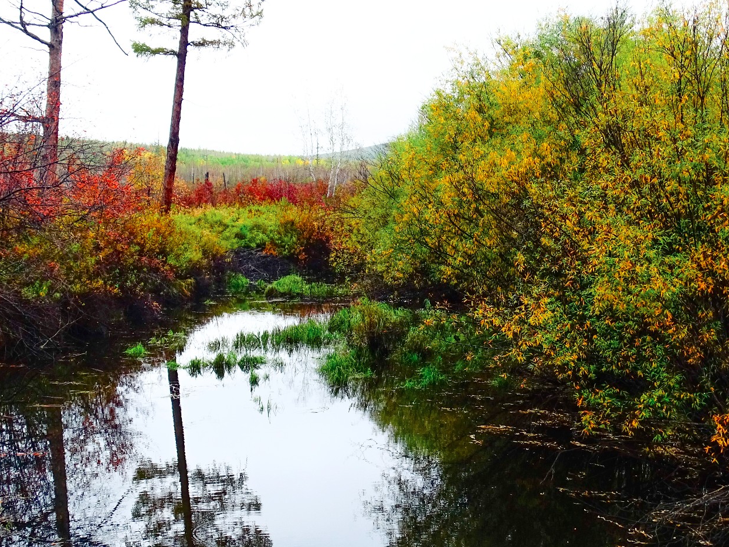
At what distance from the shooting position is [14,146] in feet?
41.2

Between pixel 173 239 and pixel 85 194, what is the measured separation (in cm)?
333

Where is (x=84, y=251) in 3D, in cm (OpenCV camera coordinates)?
(-536, -42, 1462)

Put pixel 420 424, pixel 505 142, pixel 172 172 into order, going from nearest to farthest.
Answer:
pixel 420 424
pixel 505 142
pixel 172 172

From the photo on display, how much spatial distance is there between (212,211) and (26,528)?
20.9 m

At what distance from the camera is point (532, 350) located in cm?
978

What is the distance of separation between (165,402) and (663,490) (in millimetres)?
6771

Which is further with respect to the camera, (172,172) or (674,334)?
(172,172)

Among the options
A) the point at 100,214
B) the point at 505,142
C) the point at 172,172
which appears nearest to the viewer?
the point at 505,142

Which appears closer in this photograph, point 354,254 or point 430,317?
point 430,317

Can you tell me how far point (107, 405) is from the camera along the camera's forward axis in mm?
10638

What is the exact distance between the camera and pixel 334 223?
85.9ft

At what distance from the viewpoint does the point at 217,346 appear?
1437 cm

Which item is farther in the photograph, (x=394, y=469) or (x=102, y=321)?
(x=102, y=321)

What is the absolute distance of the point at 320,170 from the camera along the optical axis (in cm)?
5628

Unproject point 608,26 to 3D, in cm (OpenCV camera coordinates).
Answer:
(333, -338, 1098)

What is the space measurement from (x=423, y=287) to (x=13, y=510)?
40.9ft

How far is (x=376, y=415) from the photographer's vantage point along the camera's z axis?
10.7 metres

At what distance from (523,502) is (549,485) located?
52 cm

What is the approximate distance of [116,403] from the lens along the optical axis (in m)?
10.8

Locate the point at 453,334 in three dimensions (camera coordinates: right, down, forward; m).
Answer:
(1.62, 1.12, 14.14)

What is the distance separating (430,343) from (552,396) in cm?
383

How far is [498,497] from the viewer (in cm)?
778
